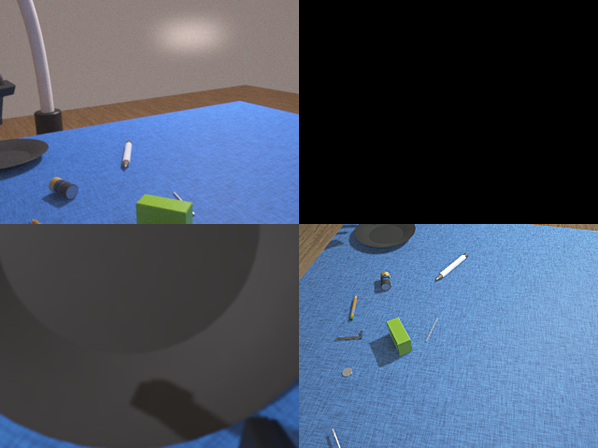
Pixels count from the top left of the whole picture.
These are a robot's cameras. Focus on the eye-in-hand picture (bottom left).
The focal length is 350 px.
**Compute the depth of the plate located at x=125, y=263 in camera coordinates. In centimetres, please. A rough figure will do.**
About 15 cm

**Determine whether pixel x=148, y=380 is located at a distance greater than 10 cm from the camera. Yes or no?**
Yes

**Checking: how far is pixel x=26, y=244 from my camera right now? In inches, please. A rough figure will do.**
About 5 in

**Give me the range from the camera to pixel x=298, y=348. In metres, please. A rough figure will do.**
About 0.15 m

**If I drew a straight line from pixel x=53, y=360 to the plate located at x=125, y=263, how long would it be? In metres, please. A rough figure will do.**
About 0.05 m

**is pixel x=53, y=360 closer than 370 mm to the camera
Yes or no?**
Yes

